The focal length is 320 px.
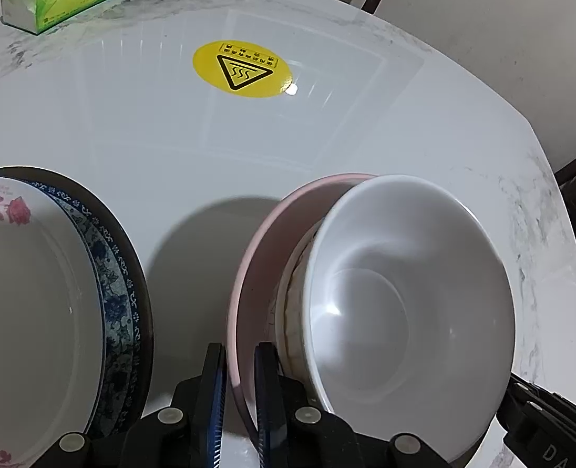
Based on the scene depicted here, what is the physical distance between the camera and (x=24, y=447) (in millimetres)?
95

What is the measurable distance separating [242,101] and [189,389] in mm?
238

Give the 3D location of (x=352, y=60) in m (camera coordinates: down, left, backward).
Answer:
(-0.220, -0.087, -0.364)

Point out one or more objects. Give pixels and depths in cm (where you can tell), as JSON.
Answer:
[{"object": "pink plate", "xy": [255, 249]}, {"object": "blue-patterned plate", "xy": [115, 302], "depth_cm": 14.1}]

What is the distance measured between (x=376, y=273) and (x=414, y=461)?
0.114 m

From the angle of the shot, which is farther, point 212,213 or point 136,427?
point 212,213

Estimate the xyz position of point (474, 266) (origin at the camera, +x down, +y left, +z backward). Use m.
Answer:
(0.013, -0.094, -0.143)

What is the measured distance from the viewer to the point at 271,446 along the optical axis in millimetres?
64

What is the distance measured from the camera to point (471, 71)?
113.2 centimetres

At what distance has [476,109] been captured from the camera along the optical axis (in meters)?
0.468

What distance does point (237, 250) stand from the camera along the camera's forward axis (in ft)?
0.651

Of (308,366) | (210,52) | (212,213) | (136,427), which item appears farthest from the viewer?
(210,52)

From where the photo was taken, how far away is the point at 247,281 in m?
0.130

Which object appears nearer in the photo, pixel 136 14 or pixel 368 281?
pixel 368 281

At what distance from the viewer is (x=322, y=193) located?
14.2 cm

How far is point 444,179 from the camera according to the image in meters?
0.320

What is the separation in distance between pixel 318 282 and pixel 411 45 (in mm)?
537

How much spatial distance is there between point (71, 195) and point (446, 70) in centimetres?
61.3
